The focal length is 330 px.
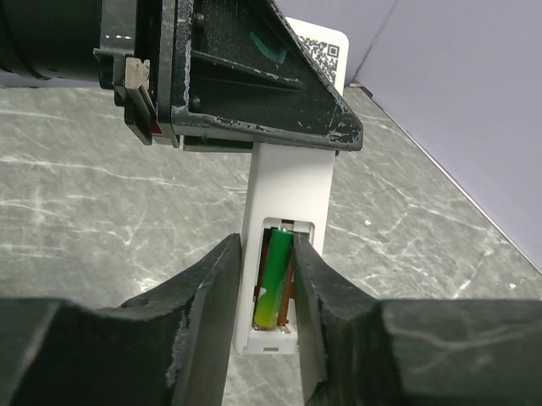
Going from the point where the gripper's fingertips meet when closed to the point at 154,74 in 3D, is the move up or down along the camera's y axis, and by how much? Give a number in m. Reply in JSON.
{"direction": "up", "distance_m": 0.061}

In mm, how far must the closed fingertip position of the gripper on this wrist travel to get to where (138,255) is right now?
230

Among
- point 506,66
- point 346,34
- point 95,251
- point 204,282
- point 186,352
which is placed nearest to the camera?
point 186,352

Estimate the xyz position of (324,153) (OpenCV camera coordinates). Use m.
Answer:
(0.021, -0.021, 0.149)

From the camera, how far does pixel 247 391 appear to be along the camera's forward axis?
0.289 meters

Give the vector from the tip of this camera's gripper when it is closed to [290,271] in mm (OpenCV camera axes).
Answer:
(11, 14, 2)

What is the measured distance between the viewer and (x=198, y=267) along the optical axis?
0.103m

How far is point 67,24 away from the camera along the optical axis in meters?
0.117

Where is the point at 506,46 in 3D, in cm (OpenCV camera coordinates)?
(38.8, -26.1, 55.8)

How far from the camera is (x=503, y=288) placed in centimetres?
50.0

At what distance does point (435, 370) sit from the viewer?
0.030 metres

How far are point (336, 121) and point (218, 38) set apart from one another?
0.058m

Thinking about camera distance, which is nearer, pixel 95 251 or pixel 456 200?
pixel 95 251

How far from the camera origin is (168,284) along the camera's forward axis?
0.295 ft

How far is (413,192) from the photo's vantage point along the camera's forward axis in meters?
0.579

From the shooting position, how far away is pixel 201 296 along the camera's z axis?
80 mm

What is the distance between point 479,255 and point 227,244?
0.534 m

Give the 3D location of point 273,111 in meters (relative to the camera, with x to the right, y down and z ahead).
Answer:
(-0.001, -0.036, 0.134)

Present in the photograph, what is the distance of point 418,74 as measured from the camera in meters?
0.693

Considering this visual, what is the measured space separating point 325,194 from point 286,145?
28 mm

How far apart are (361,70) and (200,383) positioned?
844 mm

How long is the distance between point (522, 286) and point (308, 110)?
0.560 metres

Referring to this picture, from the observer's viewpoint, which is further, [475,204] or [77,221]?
[475,204]

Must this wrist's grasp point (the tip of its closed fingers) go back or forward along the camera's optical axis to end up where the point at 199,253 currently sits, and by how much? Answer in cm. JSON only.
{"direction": "forward", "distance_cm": 21.0}

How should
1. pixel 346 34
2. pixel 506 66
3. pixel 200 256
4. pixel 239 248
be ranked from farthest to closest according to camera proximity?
pixel 346 34
pixel 506 66
pixel 200 256
pixel 239 248

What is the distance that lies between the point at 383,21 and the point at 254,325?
2.516 feet

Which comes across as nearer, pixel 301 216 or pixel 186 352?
pixel 186 352
